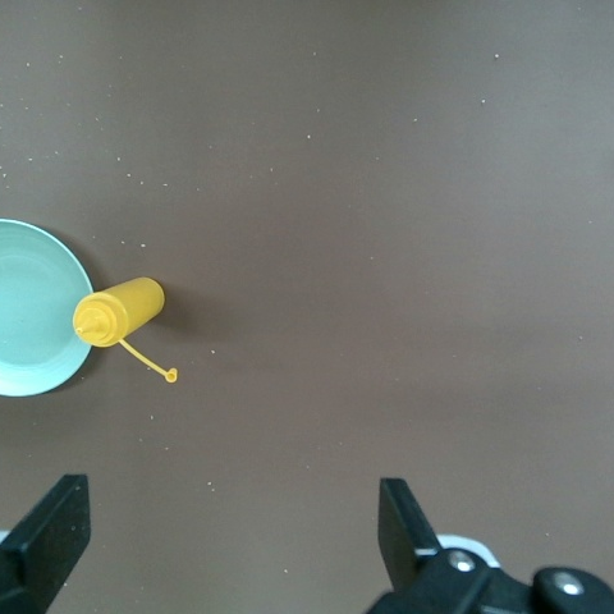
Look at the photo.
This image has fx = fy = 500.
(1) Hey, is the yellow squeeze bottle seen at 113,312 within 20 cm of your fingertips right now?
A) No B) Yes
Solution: A
